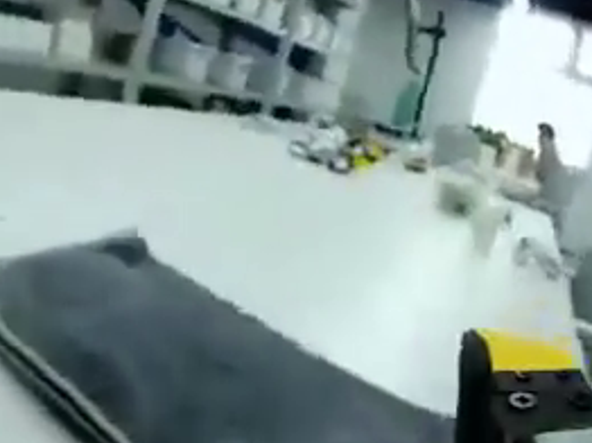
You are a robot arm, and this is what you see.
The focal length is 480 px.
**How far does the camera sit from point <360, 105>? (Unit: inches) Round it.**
Approx. 222 inches.

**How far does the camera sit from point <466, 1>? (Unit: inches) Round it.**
Approx. 213 inches.

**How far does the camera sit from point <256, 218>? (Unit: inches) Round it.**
Approx. 27 inches.

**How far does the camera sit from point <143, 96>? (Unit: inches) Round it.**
Approx. 130 inches.

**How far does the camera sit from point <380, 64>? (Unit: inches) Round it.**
Approx. 218 inches.

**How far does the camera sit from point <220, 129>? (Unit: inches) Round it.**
Approx. 52 inches.

